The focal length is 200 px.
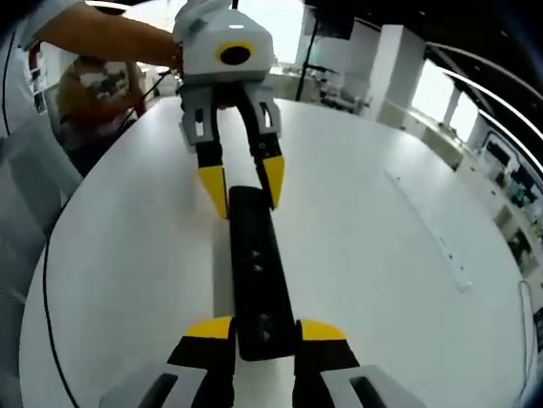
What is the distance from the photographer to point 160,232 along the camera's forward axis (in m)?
0.191

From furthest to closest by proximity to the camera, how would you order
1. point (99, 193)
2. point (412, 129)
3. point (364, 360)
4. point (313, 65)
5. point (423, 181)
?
1. point (412, 129)
2. point (313, 65)
3. point (423, 181)
4. point (99, 193)
5. point (364, 360)

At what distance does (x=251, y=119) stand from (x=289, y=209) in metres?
0.117

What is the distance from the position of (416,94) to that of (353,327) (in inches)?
169.47

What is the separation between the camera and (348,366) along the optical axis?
0.057 metres

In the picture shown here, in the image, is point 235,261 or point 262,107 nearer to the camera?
point 235,261

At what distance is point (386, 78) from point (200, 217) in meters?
3.786

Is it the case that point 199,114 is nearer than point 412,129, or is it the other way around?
point 199,114

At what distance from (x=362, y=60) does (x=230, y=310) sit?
12.317 feet

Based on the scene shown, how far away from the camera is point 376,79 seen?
8.610 ft

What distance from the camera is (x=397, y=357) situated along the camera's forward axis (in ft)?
0.401

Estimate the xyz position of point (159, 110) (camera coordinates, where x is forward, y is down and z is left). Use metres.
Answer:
(0.484, -0.282, 0.322)

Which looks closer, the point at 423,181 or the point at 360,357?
the point at 360,357

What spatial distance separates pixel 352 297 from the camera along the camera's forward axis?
17.0 cm

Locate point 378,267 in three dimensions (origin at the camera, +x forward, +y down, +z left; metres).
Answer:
(0.200, 0.070, -0.123)

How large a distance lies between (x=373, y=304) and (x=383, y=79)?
3763 mm

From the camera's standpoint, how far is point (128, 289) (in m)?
0.137

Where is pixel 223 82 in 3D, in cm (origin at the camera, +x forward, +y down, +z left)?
(16.5, -11.7, 4.4)

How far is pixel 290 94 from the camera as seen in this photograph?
1848 millimetres

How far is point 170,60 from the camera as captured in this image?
17.1 centimetres

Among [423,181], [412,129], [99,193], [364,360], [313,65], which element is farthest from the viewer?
[412,129]

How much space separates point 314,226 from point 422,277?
165 mm

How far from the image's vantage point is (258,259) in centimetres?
12.8
